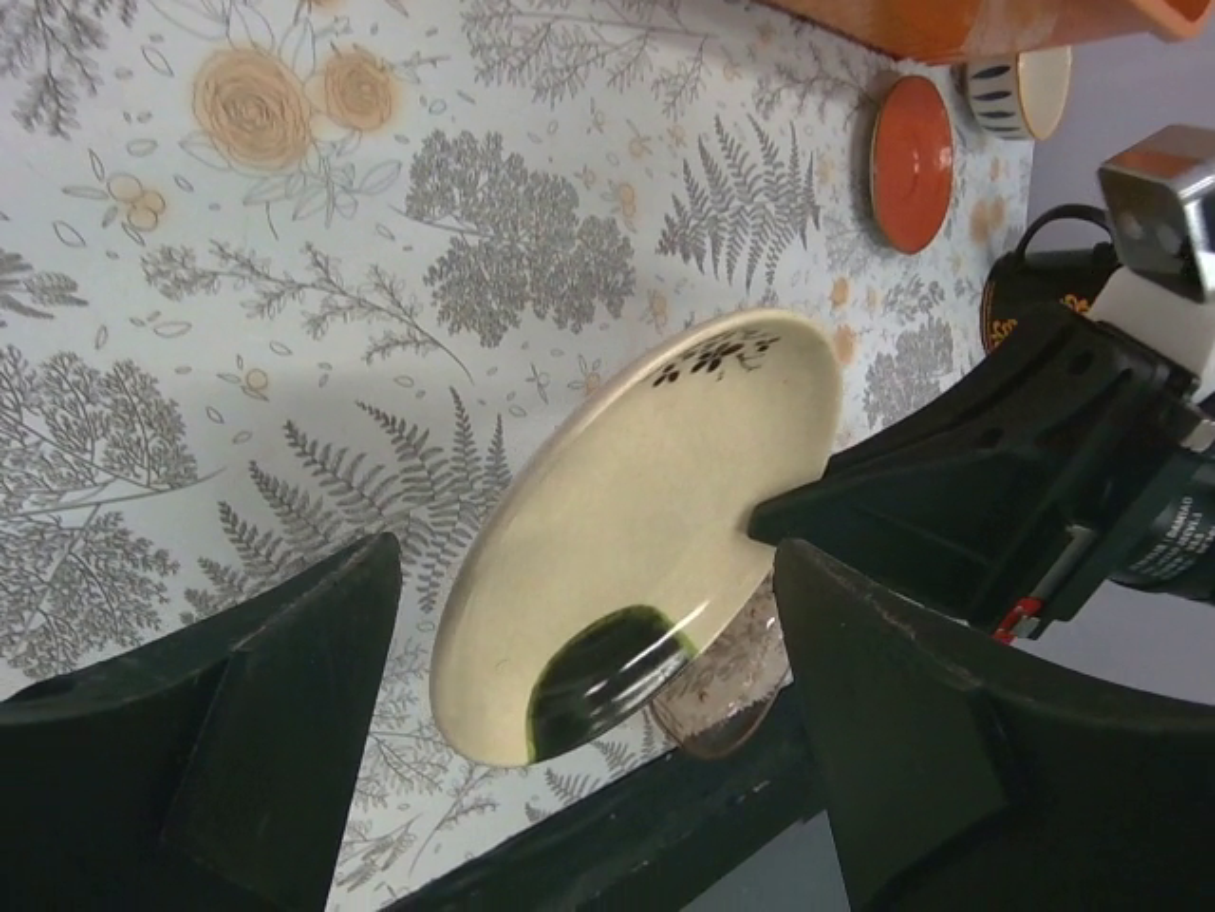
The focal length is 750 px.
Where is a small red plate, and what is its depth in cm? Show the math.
Location: (914, 133)
Opposite edges: (912, 76), (912, 253)
Size in pixels = 253 - 76 = 177 px
Real size ≈ 11.9 cm
Depth = focal length · real size / size in pixels = 750 · 11.9 / 177 = 50.4 cm
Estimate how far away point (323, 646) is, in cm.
10.8
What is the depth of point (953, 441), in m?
0.237
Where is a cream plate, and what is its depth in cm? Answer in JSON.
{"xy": [614, 559], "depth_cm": 22.3}
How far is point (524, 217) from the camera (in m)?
0.335
